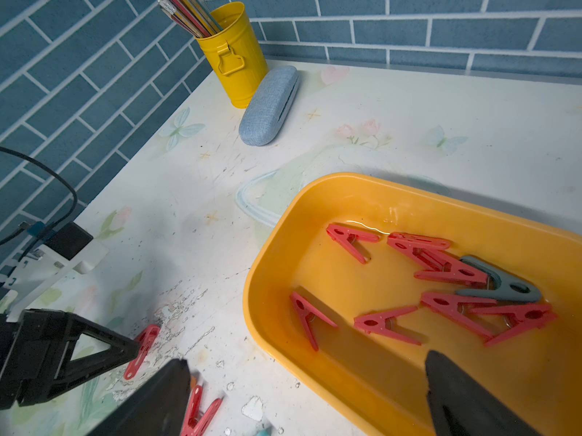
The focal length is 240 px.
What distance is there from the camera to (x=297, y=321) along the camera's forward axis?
248 mm

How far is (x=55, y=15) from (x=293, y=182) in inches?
18.91

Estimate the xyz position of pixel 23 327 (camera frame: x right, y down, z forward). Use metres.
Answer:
(-0.208, 0.079, 0.196)

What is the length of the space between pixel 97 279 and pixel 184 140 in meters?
0.268

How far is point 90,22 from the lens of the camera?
463 mm

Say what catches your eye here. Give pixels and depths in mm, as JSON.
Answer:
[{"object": "storage box", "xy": [383, 204], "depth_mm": 240}]

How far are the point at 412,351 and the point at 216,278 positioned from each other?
227 mm

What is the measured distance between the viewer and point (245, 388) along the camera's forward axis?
23.8cm

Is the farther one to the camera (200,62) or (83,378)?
(200,62)

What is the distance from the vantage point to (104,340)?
0.761 feet

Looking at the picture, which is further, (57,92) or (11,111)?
(57,92)

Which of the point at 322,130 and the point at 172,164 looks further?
the point at 172,164

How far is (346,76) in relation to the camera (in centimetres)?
42.2

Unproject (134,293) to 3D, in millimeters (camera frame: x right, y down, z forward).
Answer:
(-215, 97, 343)

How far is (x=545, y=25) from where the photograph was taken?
288 mm

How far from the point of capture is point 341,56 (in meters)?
0.474

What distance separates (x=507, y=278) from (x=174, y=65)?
709 millimetres

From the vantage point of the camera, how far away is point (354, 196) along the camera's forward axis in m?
0.253
